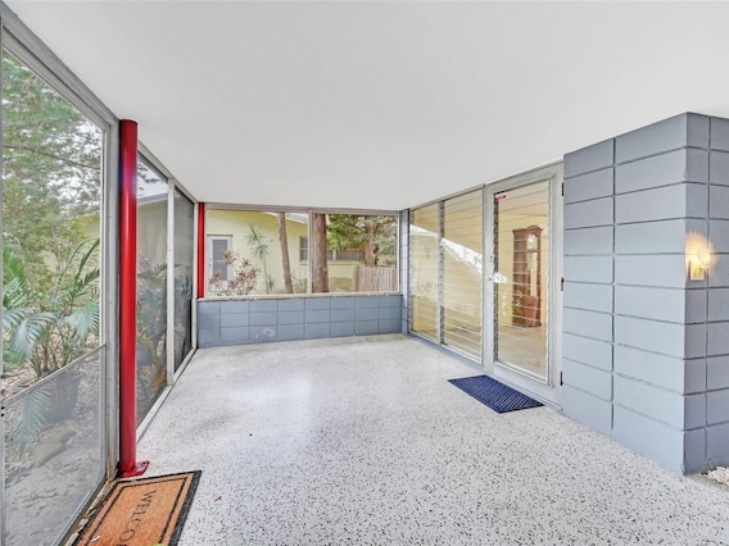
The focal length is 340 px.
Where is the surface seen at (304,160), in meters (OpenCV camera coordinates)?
(-0.53, -0.99, 2.99)

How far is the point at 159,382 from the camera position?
310cm

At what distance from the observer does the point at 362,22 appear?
1.24m

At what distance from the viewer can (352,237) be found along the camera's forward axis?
588 cm

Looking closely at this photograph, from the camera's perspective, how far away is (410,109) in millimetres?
1952

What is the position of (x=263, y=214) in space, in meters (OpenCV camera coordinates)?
(-1.60, -0.92, 5.38)

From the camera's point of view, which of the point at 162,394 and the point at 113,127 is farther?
the point at 162,394

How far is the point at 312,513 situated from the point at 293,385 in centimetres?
183

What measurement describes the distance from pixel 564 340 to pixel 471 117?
6.37 feet

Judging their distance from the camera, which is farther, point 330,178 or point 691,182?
point 330,178

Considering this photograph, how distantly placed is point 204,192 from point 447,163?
3.02 metres

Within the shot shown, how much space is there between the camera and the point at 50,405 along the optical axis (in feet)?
4.65

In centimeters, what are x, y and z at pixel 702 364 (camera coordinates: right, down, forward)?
(202, 55, 207)

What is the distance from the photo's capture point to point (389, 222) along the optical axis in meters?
6.06

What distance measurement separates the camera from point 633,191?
2.30 m

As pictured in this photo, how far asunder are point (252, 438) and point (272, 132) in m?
2.15

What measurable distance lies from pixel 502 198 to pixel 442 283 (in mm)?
1620

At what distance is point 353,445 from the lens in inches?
91.8

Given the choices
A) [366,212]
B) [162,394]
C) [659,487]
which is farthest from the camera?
[366,212]

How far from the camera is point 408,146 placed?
2609 mm

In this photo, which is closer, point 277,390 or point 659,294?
point 659,294

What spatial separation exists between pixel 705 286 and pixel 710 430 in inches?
34.6

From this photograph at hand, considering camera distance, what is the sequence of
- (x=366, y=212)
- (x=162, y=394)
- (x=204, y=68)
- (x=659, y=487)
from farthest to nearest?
(x=366, y=212)
(x=162, y=394)
(x=659, y=487)
(x=204, y=68)
